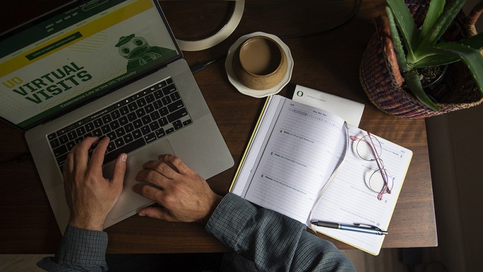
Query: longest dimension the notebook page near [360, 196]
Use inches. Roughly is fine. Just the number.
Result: 8
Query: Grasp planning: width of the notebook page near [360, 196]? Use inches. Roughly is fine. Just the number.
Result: 5
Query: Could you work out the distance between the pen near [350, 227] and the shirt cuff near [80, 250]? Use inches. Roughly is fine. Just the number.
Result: 19
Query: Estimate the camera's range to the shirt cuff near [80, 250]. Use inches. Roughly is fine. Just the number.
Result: 26
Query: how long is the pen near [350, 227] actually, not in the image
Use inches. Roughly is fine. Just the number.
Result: 6
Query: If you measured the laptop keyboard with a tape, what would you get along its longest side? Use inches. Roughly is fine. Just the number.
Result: 10
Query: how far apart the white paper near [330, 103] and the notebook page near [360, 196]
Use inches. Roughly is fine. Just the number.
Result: 7
